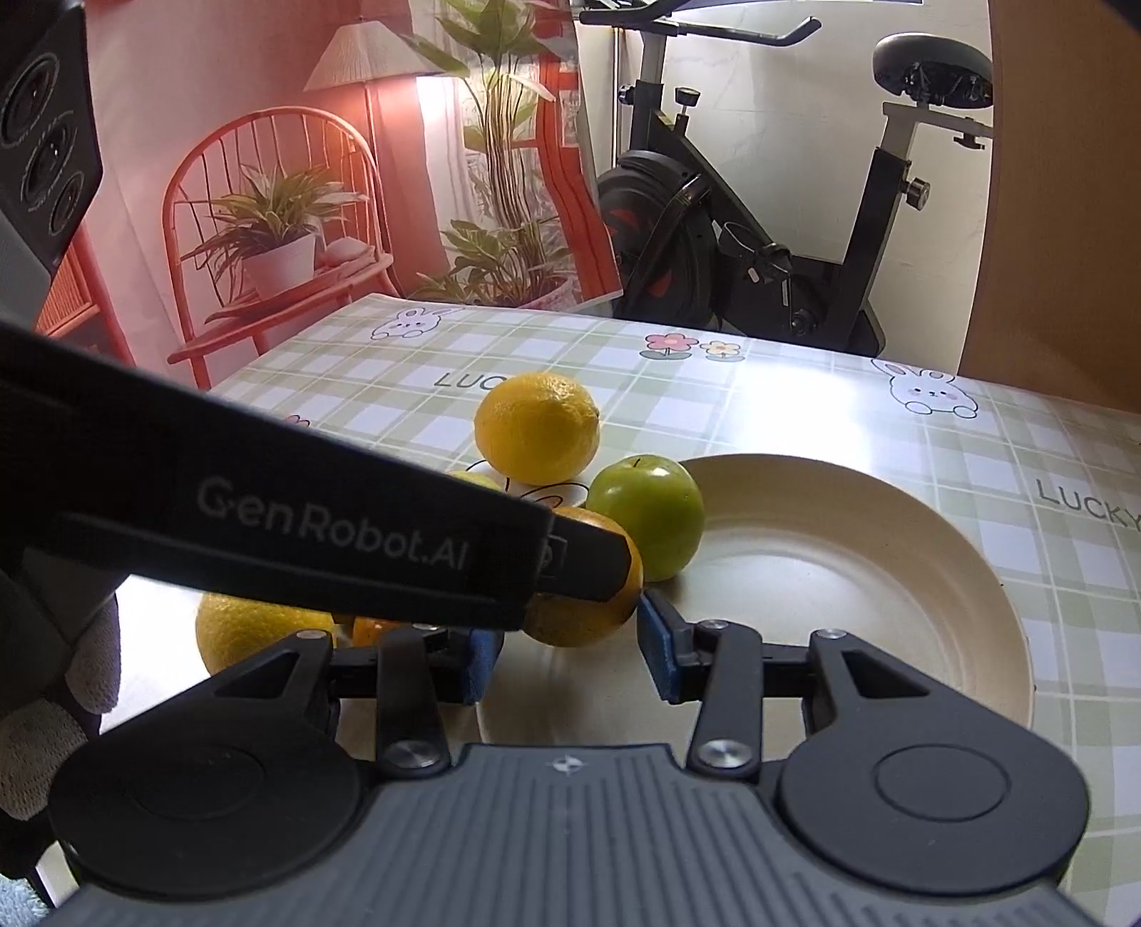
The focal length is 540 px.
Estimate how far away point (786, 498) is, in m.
0.219
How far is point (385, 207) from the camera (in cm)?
85.1
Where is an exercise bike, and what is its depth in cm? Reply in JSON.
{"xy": [695, 255], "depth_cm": 104.4}
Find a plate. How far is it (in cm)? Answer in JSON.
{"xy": [806, 545], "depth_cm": 20.9}
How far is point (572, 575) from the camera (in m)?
0.111
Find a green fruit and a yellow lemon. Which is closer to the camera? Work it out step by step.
Green fruit: pixel (647, 493), depth ~ 18.7 cm
Yellow lemon: pixel (536, 426), depth ~ 23.6 cm
Depths: 18.7 < 23.6
Closer: green fruit
